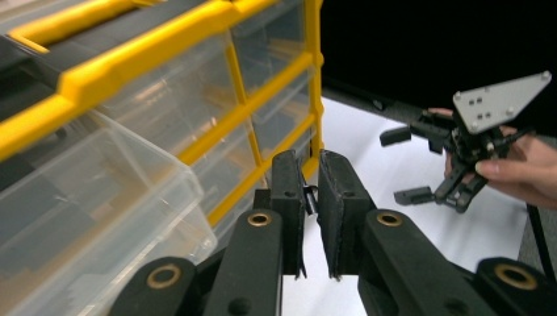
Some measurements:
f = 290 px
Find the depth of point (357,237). 7.9 cm
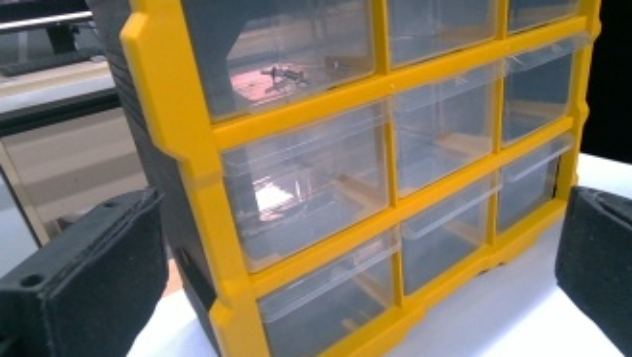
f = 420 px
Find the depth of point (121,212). 8.2 cm
